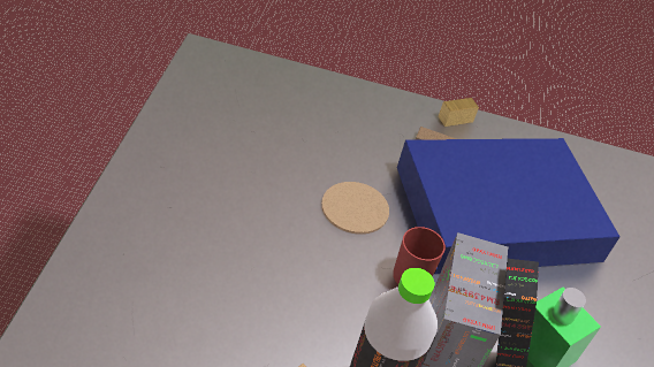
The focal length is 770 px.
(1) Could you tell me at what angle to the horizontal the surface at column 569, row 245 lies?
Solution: 89 degrees
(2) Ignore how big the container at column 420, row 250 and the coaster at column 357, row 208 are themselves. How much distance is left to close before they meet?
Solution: 5.5 cm
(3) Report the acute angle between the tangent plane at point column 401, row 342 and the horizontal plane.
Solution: 63 degrees
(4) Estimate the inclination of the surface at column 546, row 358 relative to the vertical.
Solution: 0 degrees
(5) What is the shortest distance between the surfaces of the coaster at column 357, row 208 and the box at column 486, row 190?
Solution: 3.1 cm
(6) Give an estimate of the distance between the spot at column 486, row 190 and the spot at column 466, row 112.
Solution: 19.3 cm
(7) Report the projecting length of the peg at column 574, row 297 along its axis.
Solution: 3.3 cm
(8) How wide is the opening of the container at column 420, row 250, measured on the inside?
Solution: 4.7 cm
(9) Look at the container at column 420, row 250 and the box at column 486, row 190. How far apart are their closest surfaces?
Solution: 0.5 cm
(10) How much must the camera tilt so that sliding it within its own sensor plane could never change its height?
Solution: 45 degrees
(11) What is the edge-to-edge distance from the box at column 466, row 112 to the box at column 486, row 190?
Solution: 8.3 cm
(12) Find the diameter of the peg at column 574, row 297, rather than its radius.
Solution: 2.6 cm
